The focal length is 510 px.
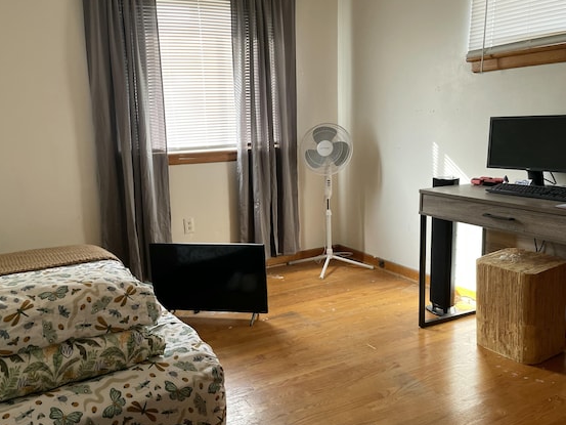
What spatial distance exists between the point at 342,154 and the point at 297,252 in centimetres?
94

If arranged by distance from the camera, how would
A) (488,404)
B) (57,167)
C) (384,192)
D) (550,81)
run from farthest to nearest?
(384,192), (57,167), (550,81), (488,404)

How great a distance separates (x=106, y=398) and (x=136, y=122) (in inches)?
89.2

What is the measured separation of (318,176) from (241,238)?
86 cm

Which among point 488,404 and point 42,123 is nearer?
point 488,404

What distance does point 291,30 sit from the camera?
381cm

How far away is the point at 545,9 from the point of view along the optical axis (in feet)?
8.86

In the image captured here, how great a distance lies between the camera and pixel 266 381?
7.75ft

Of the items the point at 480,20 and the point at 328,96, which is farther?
the point at 328,96

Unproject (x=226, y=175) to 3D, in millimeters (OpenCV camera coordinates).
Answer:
(-427, -279, 3838)

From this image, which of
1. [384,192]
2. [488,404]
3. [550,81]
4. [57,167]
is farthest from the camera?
[384,192]

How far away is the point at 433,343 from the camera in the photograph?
2.71 m

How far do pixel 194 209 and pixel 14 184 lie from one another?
47.3 inches

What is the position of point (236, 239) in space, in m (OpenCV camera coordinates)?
(-0.36, 0.21, 3.94)

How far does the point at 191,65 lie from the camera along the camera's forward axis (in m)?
3.59

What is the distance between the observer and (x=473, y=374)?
2.39 metres

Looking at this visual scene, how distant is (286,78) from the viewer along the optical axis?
3850mm

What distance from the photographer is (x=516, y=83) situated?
113 inches

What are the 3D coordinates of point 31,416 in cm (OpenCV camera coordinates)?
(-66, 54, 133)

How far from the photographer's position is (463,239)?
3.32 metres

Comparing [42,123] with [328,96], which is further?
[328,96]

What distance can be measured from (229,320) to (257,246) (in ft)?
1.68

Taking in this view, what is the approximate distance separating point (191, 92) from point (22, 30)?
3.70 ft
